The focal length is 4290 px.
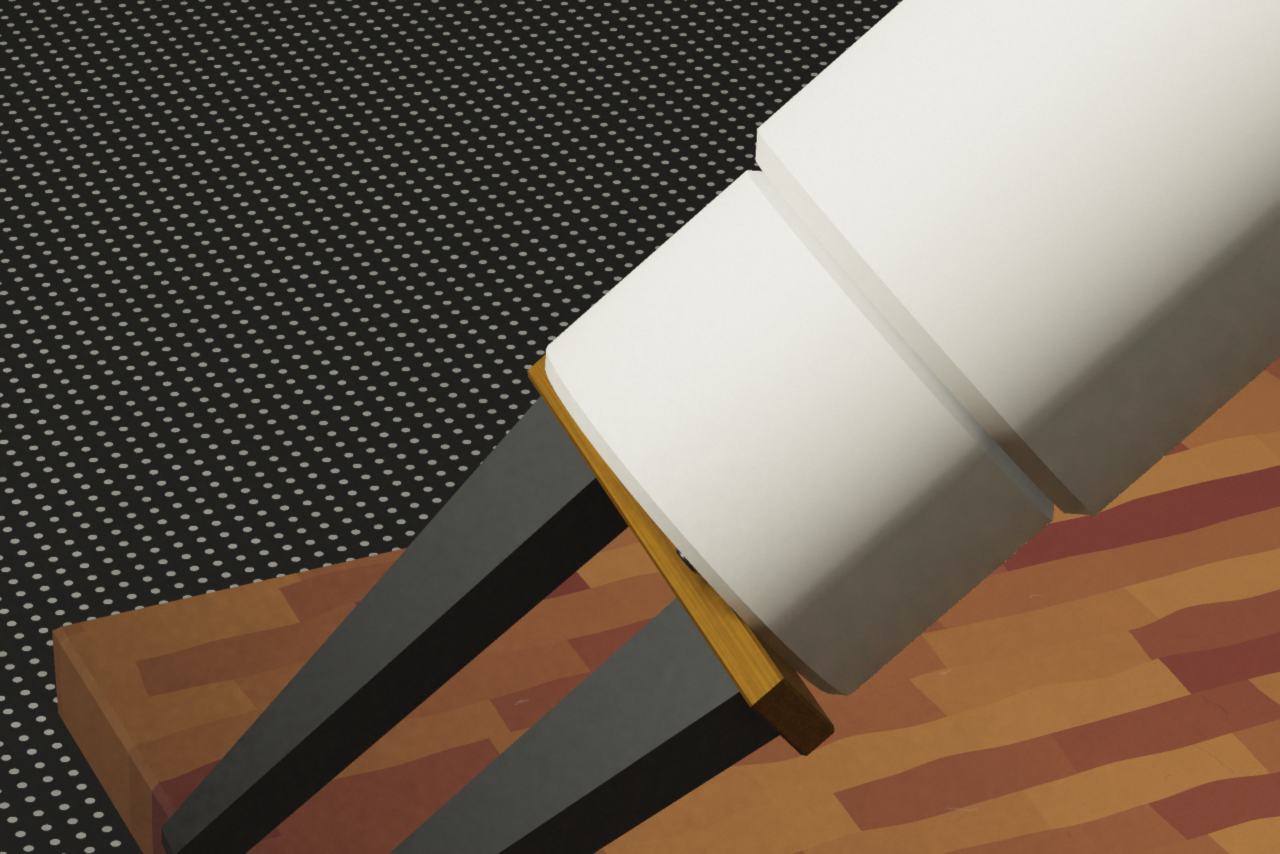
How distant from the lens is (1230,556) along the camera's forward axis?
1162 mm

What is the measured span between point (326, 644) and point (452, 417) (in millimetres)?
1828

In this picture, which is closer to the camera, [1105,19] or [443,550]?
[1105,19]

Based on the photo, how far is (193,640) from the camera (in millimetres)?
1123

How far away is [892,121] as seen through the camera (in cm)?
57.7

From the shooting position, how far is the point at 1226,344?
58.1cm

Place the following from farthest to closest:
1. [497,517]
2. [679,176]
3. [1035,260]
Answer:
[679,176] > [497,517] > [1035,260]

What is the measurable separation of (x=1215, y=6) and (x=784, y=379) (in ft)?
0.25

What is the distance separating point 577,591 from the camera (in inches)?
45.07

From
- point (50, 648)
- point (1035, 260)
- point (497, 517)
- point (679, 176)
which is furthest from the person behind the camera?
point (679, 176)

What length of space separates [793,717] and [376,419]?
1.89m

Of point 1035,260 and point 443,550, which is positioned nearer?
point 1035,260

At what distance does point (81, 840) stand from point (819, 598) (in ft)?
5.10

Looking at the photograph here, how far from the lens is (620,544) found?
1.17 m

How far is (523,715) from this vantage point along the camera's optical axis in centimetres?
109.3

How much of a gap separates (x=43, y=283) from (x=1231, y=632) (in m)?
1.57

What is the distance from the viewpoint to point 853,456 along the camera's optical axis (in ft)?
1.89

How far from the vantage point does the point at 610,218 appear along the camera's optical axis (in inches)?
105.48

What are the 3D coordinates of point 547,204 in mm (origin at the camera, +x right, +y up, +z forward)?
(-58, 140, 2695)

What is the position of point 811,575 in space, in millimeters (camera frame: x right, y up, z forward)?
(23, -20, 580)

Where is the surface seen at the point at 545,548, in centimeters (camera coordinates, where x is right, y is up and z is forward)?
(-1.4, -1.8, 62.2)

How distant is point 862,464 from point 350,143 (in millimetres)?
2213

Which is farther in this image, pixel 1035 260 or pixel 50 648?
pixel 50 648
